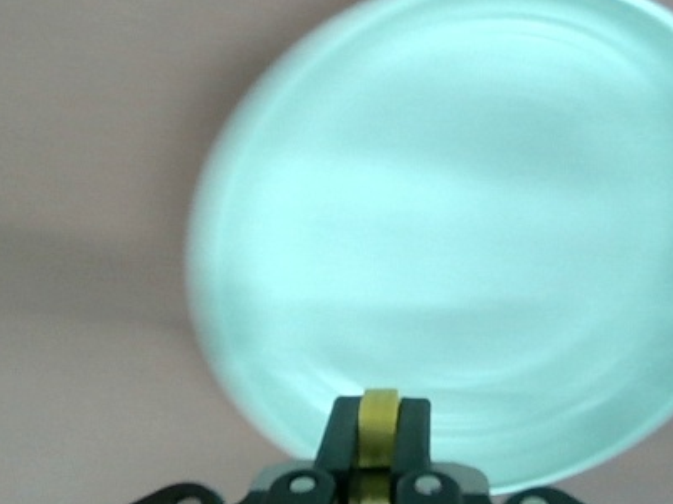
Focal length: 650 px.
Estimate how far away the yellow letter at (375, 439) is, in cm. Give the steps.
Actual size ≈ 2.4 cm
Endpoints: (368, 500), (381, 389)
Apparent size = sqrt((381 - 368)^2 + (500 - 389)^2) = 112 px
Depth = focal length * actual size / apparent size = 650 * 2.4 / 112 = 13.9 cm
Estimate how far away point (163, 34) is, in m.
0.202
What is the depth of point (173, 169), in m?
0.218
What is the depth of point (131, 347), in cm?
24.0
